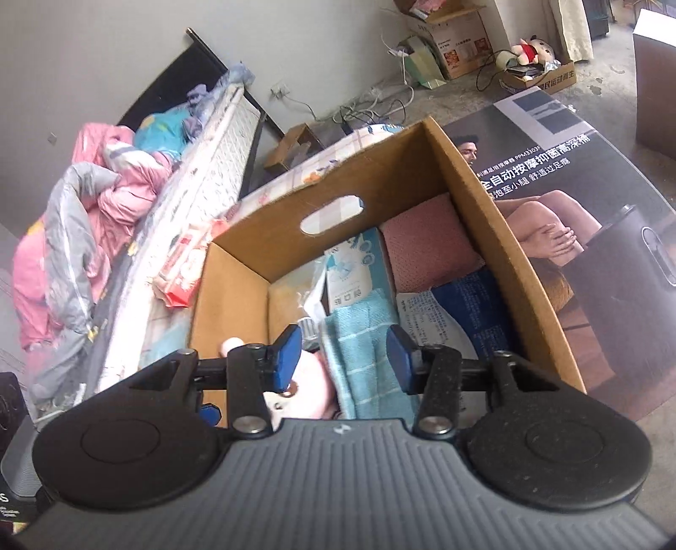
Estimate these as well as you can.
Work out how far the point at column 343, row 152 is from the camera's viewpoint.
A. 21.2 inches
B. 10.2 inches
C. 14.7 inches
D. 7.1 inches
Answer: A
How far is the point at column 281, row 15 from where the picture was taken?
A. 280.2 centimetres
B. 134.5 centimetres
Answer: B
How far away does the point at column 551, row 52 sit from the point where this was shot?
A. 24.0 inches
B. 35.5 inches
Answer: B
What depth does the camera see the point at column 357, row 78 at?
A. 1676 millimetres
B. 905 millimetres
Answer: A
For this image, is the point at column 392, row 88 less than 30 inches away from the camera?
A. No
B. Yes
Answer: A
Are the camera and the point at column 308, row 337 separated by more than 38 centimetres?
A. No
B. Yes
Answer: A
